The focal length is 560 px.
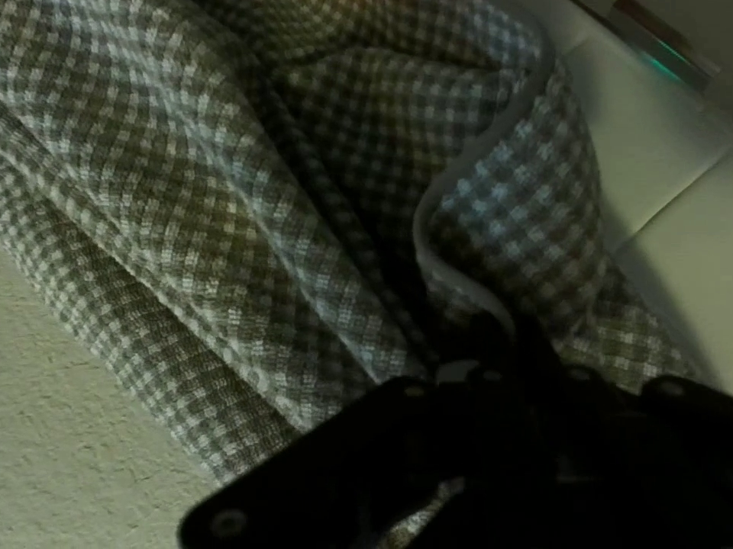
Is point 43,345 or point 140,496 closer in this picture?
point 140,496

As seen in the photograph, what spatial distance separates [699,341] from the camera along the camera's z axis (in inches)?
10.88

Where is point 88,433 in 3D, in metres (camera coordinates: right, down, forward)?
(-0.156, 0.090, 0.329)

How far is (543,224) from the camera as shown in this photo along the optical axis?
0.490 feet

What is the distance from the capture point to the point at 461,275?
0.15 metres

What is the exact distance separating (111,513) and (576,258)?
28.7cm

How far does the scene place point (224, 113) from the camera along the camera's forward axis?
17.0 cm

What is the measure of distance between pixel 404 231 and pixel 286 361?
0.06m

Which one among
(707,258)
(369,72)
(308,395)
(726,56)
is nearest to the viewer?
(308,395)

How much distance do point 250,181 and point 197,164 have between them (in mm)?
26

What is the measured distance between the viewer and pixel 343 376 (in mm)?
176

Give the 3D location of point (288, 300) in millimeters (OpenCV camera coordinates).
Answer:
(-25, 8, 179)

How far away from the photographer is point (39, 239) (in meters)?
0.25

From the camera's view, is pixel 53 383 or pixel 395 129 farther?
pixel 53 383

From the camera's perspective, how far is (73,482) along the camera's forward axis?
32.2 centimetres

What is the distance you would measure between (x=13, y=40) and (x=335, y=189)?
0.358 feet

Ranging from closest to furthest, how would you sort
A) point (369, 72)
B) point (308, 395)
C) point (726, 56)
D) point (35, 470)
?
point (308, 395), point (369, 72), point (35, 470), point (726, 56)

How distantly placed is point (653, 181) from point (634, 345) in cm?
17.3

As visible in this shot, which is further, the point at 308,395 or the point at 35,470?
the point at 35,470

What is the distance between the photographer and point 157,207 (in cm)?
18.1

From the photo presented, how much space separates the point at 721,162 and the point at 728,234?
0.142 ft

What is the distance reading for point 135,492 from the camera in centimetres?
31.5

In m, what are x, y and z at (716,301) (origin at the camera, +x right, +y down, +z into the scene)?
(0.183, 0.014, 0.280)
